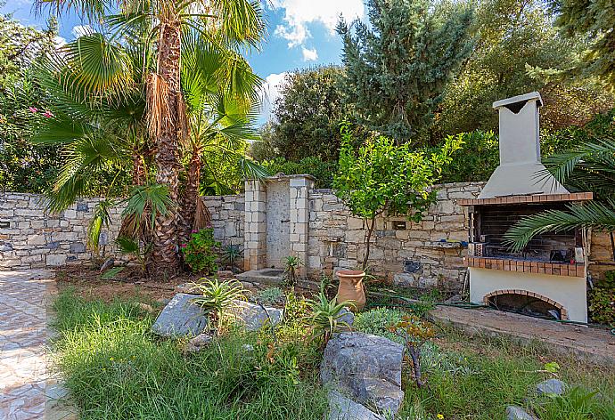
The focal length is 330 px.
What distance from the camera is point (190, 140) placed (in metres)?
5.71

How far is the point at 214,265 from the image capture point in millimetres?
5734

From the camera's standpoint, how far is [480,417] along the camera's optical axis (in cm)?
179

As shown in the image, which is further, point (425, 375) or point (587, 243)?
point (587, 243)

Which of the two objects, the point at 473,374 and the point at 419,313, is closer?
the point at 473,374

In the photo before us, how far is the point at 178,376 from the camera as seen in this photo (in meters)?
2.04

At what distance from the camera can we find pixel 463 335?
3266 millimetres

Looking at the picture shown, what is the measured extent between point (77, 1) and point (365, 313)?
5.56m

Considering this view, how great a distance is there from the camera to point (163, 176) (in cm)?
530

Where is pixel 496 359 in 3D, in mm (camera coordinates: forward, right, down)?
(2473, 1425, 1129)

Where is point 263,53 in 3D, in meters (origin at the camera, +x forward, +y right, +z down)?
(5.80, -0.78, -2.77)

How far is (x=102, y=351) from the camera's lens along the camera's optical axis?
2287mm

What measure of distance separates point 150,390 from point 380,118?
767cm

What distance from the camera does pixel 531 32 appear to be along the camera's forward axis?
8.56 metres

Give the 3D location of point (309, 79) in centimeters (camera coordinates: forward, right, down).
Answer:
(1137, 8, -454)

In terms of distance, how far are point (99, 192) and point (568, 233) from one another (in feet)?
29.3

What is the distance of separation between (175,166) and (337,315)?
4.07 metres

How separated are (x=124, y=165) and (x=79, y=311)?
3.50 m

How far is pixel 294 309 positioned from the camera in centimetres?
296

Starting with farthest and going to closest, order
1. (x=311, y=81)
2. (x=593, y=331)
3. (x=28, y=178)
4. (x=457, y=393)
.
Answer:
(x=311, y=81)
(x=28, y=178)
(x=593, y=331)
(x=457, y=393)

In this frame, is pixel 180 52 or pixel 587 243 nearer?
pixel 587 243

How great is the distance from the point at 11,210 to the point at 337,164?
663cm

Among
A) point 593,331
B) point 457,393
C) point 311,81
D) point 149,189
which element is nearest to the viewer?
point 457,393
